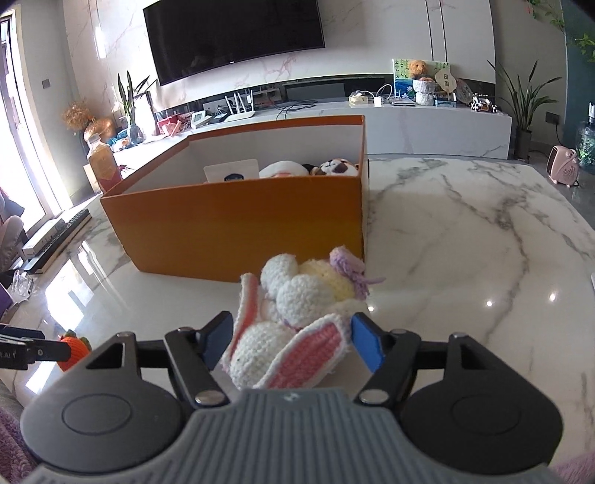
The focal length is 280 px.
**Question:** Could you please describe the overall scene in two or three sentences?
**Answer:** A dark gripper is positioned around a soft knitted toy on a shiny marble-patterned table, with an open box holding more items just behind it. In the background there is a living room with a wall-mounted television, a long low cabinet and some potted plants. Bright daylight comes in from the left.

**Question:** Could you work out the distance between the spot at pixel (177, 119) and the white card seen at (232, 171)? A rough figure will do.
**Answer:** Around 2.1 m

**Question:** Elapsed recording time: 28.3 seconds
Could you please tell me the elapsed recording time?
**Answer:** The elapsed recording time is 28.3 seconds.

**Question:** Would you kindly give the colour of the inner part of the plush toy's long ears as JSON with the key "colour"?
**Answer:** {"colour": "pink"}

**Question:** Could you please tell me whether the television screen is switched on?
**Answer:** No, the television screen is dark.

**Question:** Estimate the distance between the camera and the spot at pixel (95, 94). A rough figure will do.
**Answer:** Around 1.8 m

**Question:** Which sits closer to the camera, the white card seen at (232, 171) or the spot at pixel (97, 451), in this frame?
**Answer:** The spot at pixel (97, 451)

